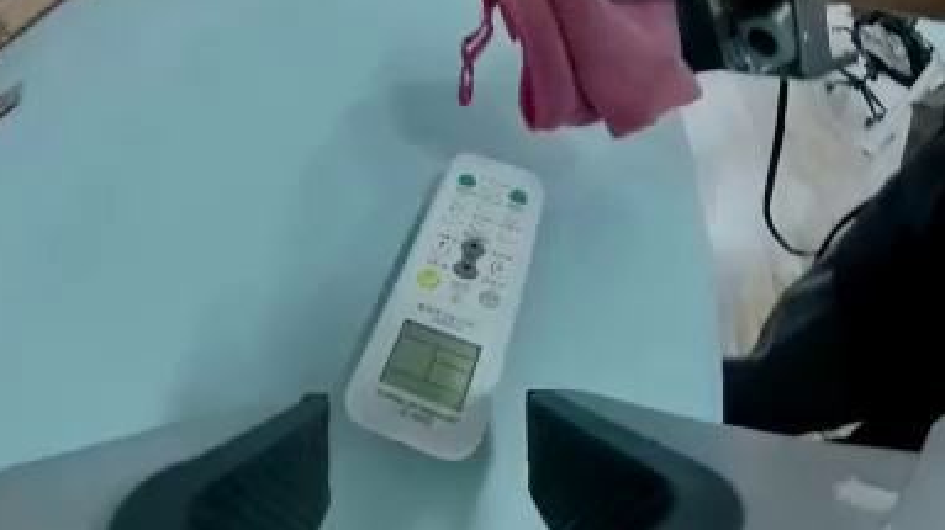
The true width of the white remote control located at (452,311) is 0.048 m.
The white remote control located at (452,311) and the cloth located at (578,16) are 0.118 m apart.
